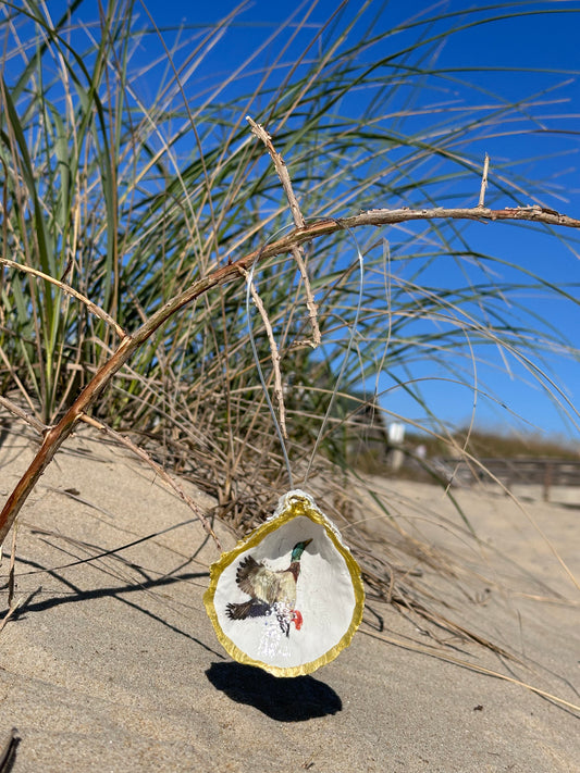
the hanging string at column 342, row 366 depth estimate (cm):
39
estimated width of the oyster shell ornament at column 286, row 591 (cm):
7
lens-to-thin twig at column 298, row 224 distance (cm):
43
